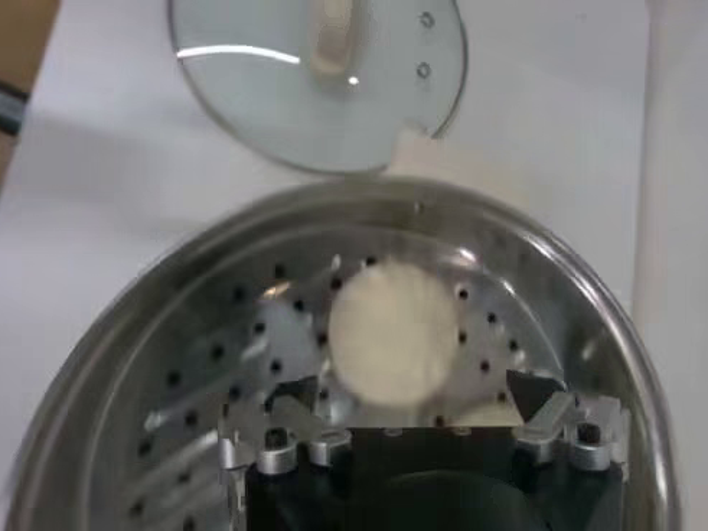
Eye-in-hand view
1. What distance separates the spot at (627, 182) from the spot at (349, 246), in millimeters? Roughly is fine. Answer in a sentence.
The spot at (627, 182) and the spot at (349, 246) are 391 mm apart.
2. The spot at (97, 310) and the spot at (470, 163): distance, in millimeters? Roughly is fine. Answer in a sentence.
Measured in 3D, the distance from the spot at (97, 310) to the spot at (470, 163) is 312 mm.
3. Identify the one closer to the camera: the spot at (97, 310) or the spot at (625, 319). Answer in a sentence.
Looking at the spot at (97, 310) and the spot at (625, 319), the camera sits closer to the spot at (625, 319).
